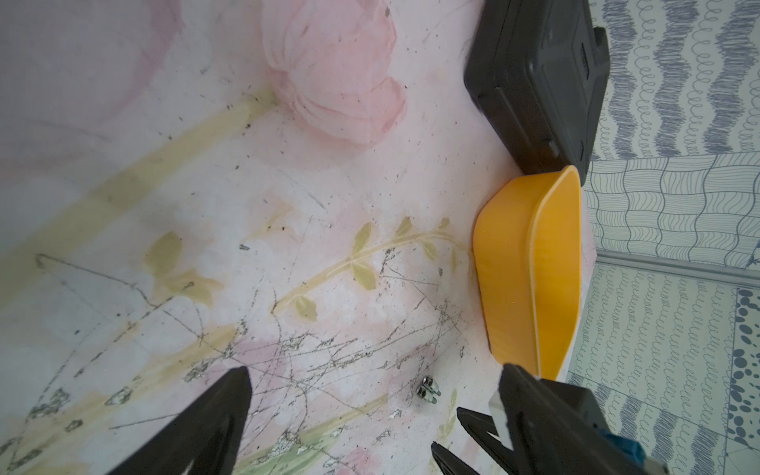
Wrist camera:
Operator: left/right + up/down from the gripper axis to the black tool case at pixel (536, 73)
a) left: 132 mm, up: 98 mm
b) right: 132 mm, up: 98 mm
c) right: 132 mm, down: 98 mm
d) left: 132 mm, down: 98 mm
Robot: b) right: 132 mm, up: 98 mm
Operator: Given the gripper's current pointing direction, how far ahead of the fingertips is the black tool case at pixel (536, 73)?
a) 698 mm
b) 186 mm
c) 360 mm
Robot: b) 186 mm
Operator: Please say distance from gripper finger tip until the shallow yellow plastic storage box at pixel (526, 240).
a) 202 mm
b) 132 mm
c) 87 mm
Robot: a) 202 mm
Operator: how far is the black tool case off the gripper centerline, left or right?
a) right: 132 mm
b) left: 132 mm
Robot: a) right: 132 mm
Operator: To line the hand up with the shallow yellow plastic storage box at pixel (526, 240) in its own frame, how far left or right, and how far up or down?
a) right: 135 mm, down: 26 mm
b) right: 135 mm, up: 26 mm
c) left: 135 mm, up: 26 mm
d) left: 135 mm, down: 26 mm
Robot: a) right: 135 mm, down: 26 mm
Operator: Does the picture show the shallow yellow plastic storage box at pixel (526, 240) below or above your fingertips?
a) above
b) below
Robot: a) above
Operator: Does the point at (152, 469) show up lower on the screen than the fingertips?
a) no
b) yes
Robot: b) yes
